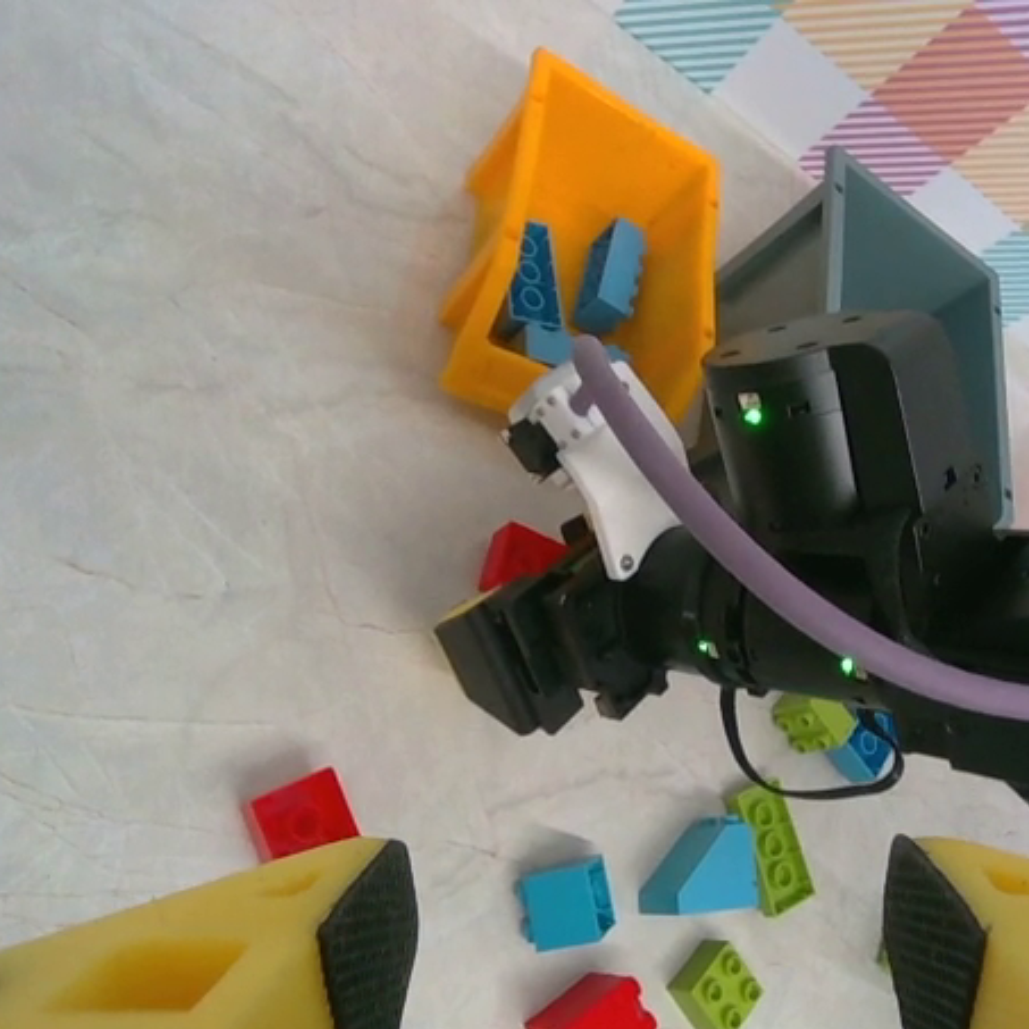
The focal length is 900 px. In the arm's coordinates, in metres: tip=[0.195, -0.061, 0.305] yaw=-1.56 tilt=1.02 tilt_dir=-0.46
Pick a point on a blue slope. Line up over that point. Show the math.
Blue slope: pixel (703, 868)
Spot straight below the gripper: (155, 918)
Offset right in the picture ≈ 0.219 m
Offset up in the picture ≈ 0.023 m
Picture right, in the arm's axes = (cos(yaw), sin(yaw)) = (cos(-1.56), sin(-1.56)) = (0.011, -1.000)
Picture up, in the arm's axes = (-sin(yaw), cos(yaw)) = (1.000, 0.011)
Move = offset right × picture right + offset up × picture up = 0.219 × (0.011, -1.000) + 0.023 × (1.000, 0.011) = (0.025, -0.219) m
New position = tip + move = (0.195, -0.061) + (0.025, -0.219) = (0.220, -0.280) m
Distance to move = √(0.025² + (-0.219)²) = 0.220 m
Lined up before the move (within 0.02 m)? 0.220 ≥ 0.02, so no
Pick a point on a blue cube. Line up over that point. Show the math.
Blue cube: pixel (569, 902)
Spot straight below the gripper: (155, 918)
Offset right in the picture ≈ 0.152 m
Offset up in the picture ≈ 0.007 m
Picture right, in the arm's axes = (cos(yaw), sin(yaw)) = (cos(-1.56), sin(-1.56)) = (0.011, -1.000)
Picture up, in the arm's axes = (-sin(yaw), cos(yaw)) = (1.000, 0.011)
Move = offset right × picture right + offset up × picture up = 0.152 × (0.011, -1.000) + 0.007 × (1.000, 0.011) = (0.009, -0.152) m
New position = tip + move = (0.195, -0.061) + (0.009, -0.152) = (0.204, -0.213) m
Distance to move = √(0.009² + (-0.152)²) = 0.152 m
Lined up before the move (within 0.02 m)? 0.152 ≥ 0.02, so no
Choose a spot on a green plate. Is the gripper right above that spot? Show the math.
Green plate: pixel (775, 843)
Spot straight below the gripper: (155, 918)
Offset right in the picture ≈ 0.285 m
Offset up in the picture ≈ 0.038 m
Picture right, in the arm's axes = (cos(yaw), sin(yaw)) = (cos(-1.56), sin(-1.56)) = (0.011, -1.000)
Picture up, in the arm's axes = (-sin(yaw), cos(yaw)) = (1.000, 0.011)
Move = offset right × picture right + offset up × picture up = 0.285 × (0.011, -1.000) + 0.038 × (1.000, 0.011) = (0.041, -0.285) m
New position = tip + move = (0.195, -0.061) + (0.041, -0.285) = (0.236, -0.346) m
Distance to move = √(0.041² + (-0.285)²) = 0.288 m
Lined up (within 0.02 m)? 0.288 ≥ 0.02, so no
